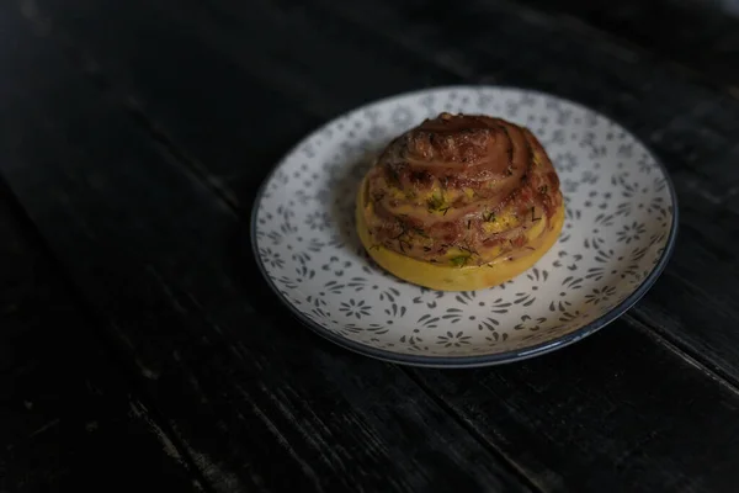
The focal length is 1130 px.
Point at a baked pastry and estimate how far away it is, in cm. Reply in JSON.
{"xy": [460, 202], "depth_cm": 47.8}
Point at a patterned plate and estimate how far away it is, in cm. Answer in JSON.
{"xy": [469, 319], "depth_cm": 48.2}
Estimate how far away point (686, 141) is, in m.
0.585
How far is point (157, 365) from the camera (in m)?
0.500
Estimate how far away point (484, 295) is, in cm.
49.4
